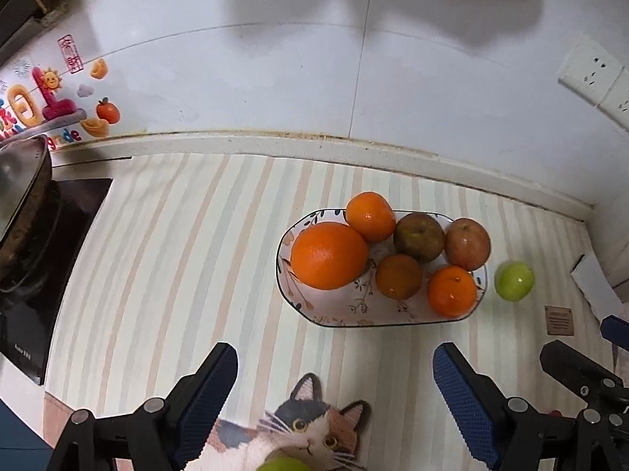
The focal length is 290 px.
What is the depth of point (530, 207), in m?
0.455
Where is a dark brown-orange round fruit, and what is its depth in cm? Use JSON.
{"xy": [398, 272], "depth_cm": 31.4}
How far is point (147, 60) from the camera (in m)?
0.274
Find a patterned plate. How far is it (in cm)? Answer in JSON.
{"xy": [356, 304], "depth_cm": 34.7}
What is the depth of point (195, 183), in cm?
42.0
